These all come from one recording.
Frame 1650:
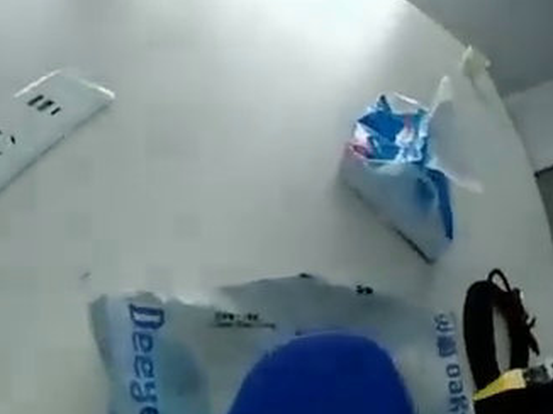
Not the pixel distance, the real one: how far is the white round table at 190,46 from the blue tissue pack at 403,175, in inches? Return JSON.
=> {"estimate_in": 7.4}
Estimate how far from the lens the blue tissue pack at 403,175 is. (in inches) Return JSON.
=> {"estimate_in": 9.1}
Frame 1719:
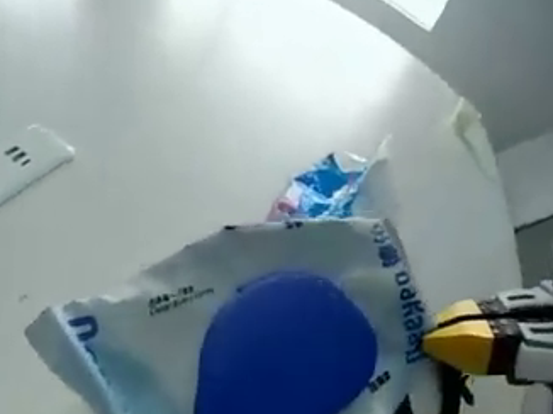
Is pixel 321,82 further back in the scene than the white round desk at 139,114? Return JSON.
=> {"estimate": true}
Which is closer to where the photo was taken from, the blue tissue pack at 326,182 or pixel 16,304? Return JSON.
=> {"estimate": "pixel 16,304"}
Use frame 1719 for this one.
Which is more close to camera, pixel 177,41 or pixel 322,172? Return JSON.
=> {"estimate": "pixel 322,172"}
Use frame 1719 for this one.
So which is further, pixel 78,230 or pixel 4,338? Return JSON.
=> {"estimate": "pixel 78,230"}
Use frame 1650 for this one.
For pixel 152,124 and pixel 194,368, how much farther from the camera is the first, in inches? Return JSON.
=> {"estimate_in": 3.3}
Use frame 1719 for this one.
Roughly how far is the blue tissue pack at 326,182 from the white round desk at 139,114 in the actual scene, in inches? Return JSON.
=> {"estimate_in": 7.0}
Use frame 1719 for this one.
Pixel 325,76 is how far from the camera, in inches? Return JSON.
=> {"estimate_in": 19.8}
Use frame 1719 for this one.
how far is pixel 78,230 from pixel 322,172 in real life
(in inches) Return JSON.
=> {"estimate_in": 8.6}
